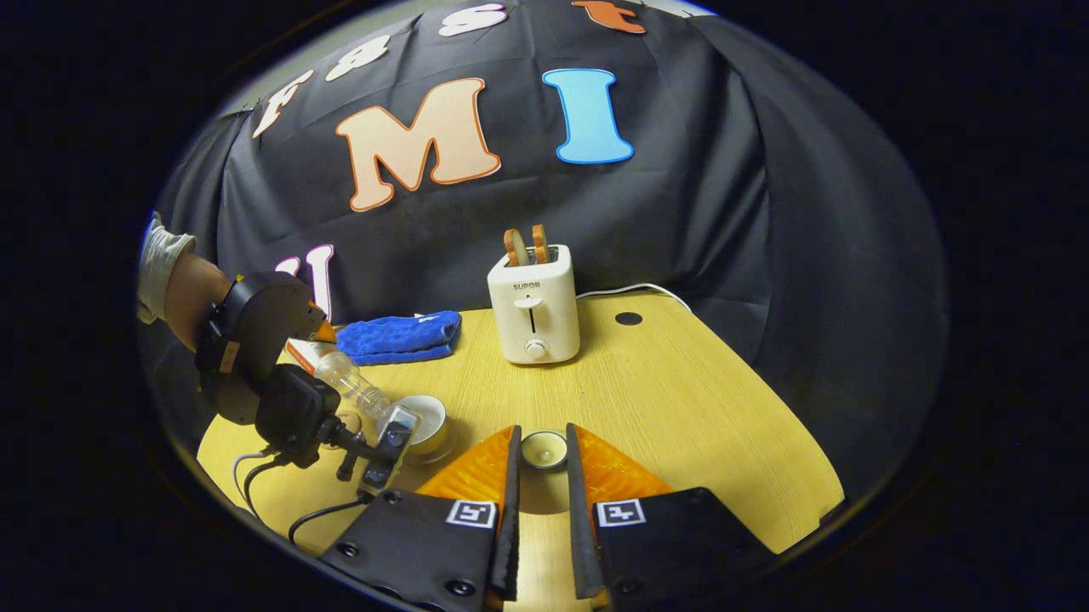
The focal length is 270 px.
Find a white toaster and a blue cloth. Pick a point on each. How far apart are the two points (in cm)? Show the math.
White toaster: pixel (531, 290), depth ≈ 36.7 cm
Blue cloth: pixel (391, 338), depth ≈ 52.1 cm
Difference across the image ≈ 32.8 cm
Depth difference = 52.1 - 36.7 = 15.4 cm
Total distance = √(difference across the image² + depth difference²) = √(32.8² + 15.4²) = 36.2 cm
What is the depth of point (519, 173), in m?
0.525
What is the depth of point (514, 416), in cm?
32.5
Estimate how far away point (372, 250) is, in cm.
60.2
